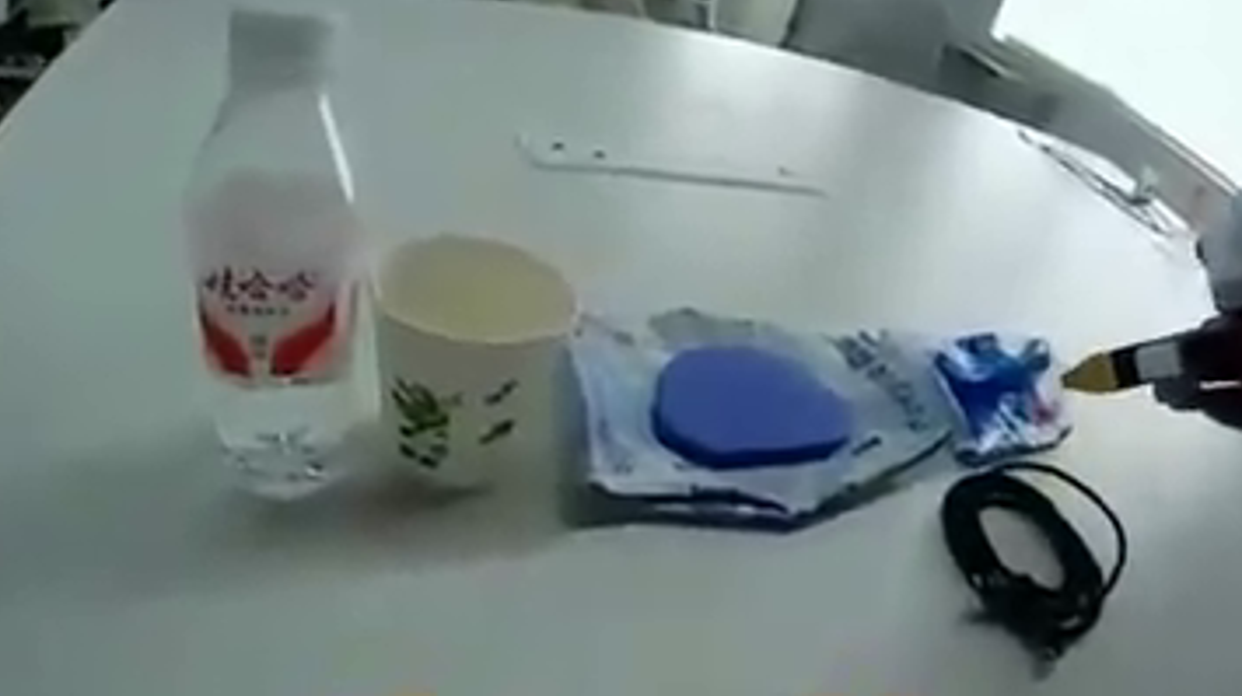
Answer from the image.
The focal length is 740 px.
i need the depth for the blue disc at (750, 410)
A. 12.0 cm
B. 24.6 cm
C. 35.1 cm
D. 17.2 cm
C
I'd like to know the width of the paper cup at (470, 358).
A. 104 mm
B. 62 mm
B
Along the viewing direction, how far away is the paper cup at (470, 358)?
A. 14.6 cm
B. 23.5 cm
B
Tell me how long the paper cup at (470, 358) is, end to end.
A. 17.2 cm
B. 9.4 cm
B
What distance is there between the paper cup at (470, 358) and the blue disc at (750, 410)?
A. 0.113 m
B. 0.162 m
B
